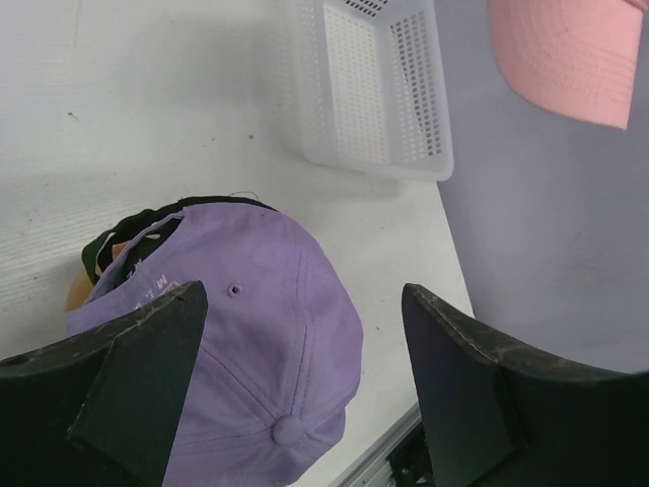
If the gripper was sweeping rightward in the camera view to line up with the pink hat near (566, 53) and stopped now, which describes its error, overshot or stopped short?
stopped short
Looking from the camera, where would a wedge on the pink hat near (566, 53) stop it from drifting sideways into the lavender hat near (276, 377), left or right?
left
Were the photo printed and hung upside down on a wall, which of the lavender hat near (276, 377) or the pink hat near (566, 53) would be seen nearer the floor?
the pink hat
